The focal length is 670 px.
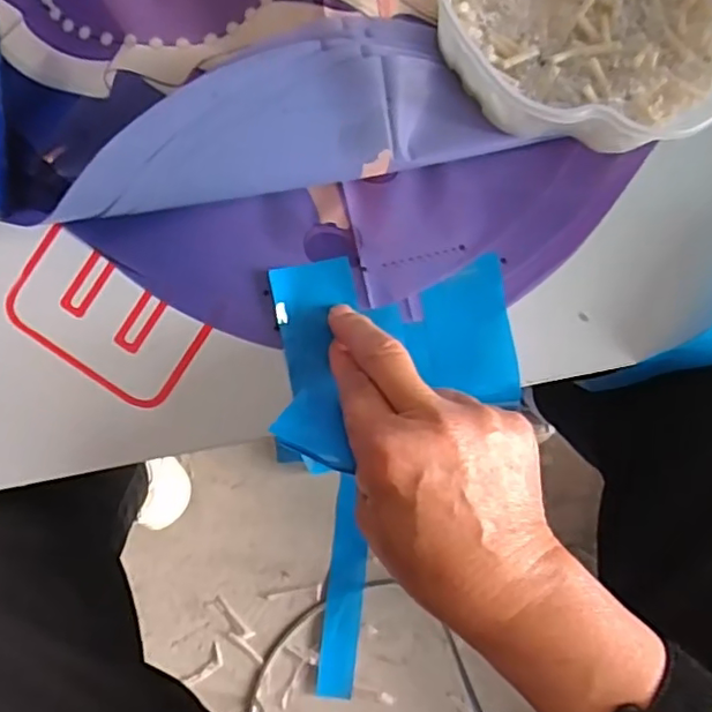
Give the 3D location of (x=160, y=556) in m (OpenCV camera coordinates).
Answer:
(-0.229, 0.236, 0.781)

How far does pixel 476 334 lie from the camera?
333mm

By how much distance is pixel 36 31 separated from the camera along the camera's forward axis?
325 millimetres

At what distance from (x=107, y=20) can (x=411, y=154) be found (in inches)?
6.39

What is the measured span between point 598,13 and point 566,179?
78 mm

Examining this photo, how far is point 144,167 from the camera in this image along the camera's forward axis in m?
0.295

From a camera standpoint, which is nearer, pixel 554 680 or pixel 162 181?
pixel 554 680

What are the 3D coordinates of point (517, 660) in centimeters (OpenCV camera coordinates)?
(6.2, 11.7, 25.5)

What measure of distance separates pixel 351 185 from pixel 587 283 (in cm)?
12.9

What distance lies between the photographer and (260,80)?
0.971 feet

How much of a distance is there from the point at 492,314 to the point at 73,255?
210mm

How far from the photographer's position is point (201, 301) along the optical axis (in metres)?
0.329

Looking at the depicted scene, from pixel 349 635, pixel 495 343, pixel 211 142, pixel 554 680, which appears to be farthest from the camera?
pixel 349 635

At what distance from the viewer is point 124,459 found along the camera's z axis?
331 mm

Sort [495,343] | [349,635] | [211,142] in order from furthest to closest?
[349,635], [495,343], [211,142]

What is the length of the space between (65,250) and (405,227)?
169 millimetres

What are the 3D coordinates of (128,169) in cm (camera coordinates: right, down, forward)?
(-10.0, -8.2, 29.4)

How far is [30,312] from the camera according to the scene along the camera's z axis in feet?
1.076

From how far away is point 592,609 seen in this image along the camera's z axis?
25.6 cm

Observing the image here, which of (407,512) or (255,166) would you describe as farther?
(255,166)

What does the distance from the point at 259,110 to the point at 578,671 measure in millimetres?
265

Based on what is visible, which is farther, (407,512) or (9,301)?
(9,301)

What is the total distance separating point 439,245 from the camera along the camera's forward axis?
0.334 metres
